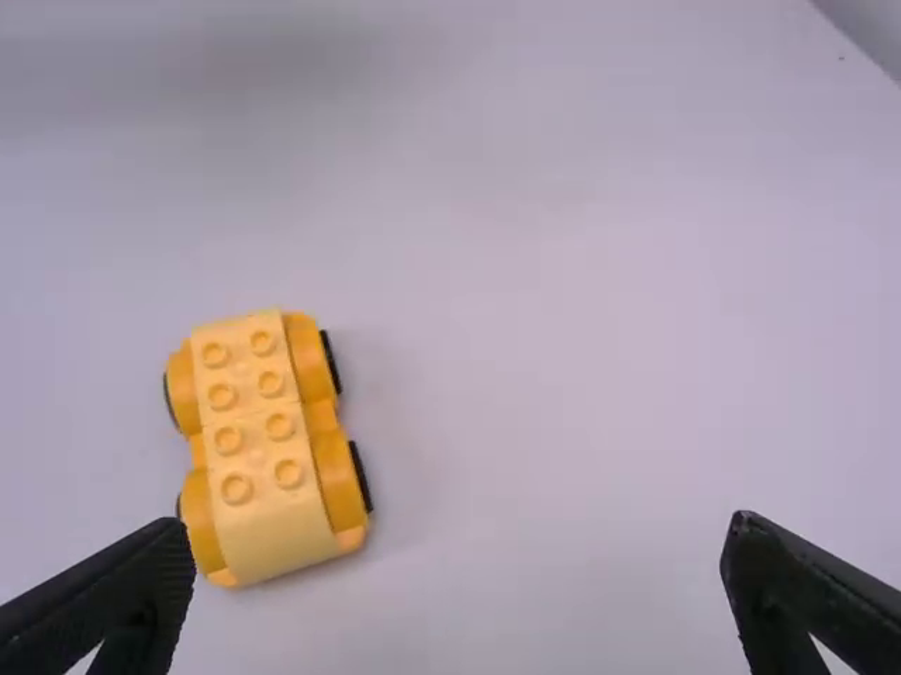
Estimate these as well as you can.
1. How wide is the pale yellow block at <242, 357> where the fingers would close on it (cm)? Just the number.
3.1
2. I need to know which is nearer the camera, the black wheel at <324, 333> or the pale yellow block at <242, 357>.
pale yellow block
